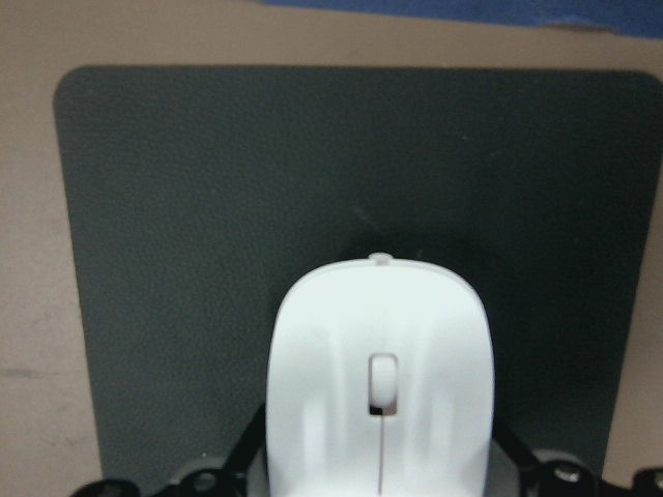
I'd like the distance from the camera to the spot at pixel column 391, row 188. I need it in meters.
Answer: 0.131 meters.
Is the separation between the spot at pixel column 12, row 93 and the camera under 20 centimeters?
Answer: Yes.
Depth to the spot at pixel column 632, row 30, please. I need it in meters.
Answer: 0.119 meters.
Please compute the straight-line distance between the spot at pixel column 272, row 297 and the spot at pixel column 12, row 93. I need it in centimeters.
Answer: 9.0 centimeters.
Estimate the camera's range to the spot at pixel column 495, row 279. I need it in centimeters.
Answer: 13.7 centimeters.
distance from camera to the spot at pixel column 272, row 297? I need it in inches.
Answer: 5.5 inches.
